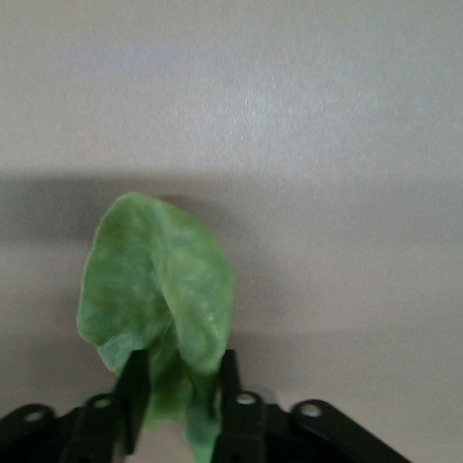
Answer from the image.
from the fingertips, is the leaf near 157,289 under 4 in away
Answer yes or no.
yes
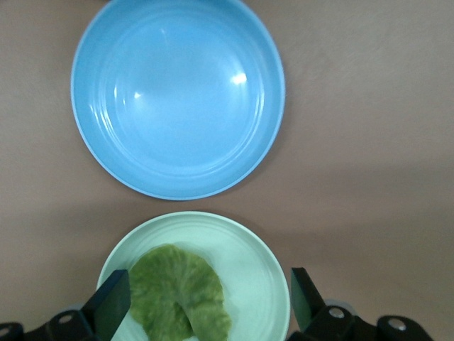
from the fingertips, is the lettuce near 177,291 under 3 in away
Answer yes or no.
no
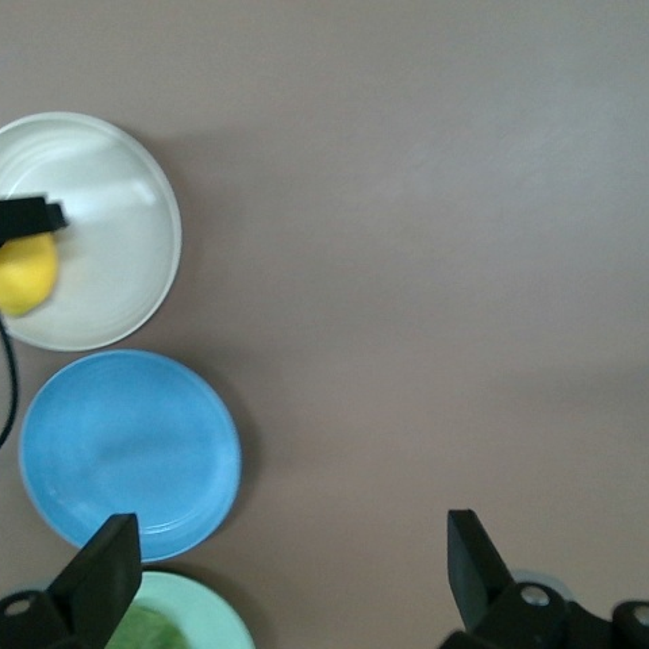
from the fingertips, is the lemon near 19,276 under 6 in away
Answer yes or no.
no
